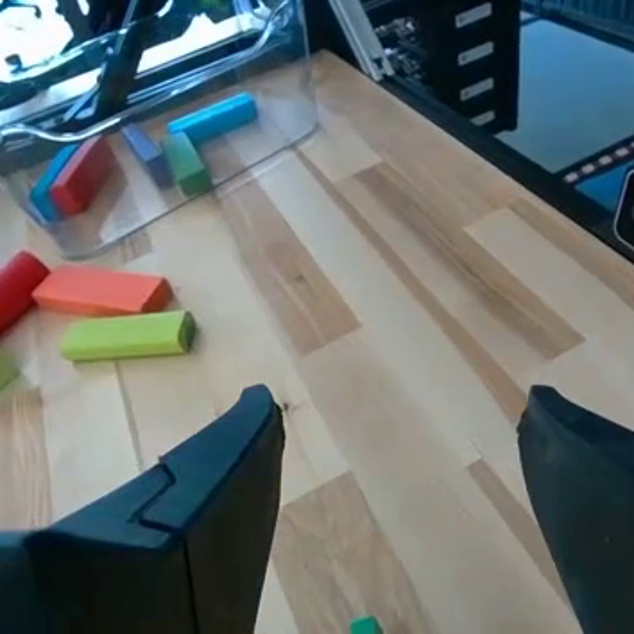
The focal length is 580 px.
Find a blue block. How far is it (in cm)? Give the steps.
Pixel: (230, 113)
Opposite edges: (181, 134), (254, 104)
Size in pixels = sqrt((254 - 181)**2 + (134 - 104)**2) = 79 px
Physical size ~ 5.9 cm
Depth = focal length * physical size / size in pixels = 580 * 5.9 / 79 = 43.3 cm
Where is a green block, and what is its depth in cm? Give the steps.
Pixel: (190, 174)
Opposite edges: (171, 135), (201, 194)
Size in pixels = sqrt((201 - 171)**2 + (194 - 135)**2) = 66 px
Physical size ~ 4.9 cm
Depth = focal length * physical size / size in pixels = 580 * 4.9 / 66 = 43.1 cm
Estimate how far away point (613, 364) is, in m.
0.270
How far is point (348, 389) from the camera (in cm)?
29.0
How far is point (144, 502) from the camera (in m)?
0.064
